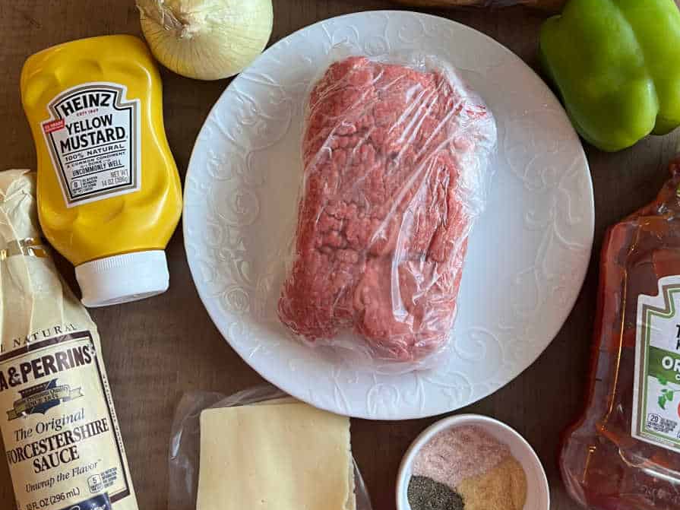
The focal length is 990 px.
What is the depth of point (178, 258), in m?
0.686
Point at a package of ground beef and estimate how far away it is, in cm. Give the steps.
Location: (386, 209)
Opposite edges: (363, 350), (408, 61)
Size in pixels = sqrt((408 - 363)^2 + (350 - 61)^2) = 292 px
True size: about 18.5 cm
Depth = focal length * true size / size in pixels = 990 * 18.5 / 292 = 62.7 cm
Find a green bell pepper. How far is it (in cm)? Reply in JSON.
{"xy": [623, 61], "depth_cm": 62.7}
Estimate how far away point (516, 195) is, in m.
0.670
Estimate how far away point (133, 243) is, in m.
0.644
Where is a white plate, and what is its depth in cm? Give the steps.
Location: (499, 245)
Opposite edges: (187, 186), (589, 251)
Size in pixels = sqrt((589 - 187)^2 + (251 - 186)^2) = 407 px
True size: about 27.5 cm
Depth = focal length * true size / size in pixels = 990 * 27.5 / 407 = 66.9 cm
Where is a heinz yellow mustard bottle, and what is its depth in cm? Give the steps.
Location: (104, 164)
Opposite edges: (83, 39), (127, 300)
Size in pixels = sqrt((127 - 83)^2 + (300 - 39)^2) = 265 px
True size: about 17.5 cm
Depth = focal length * true size / size in pixels = 990 * 17.5 / 265 = 65.4 cm
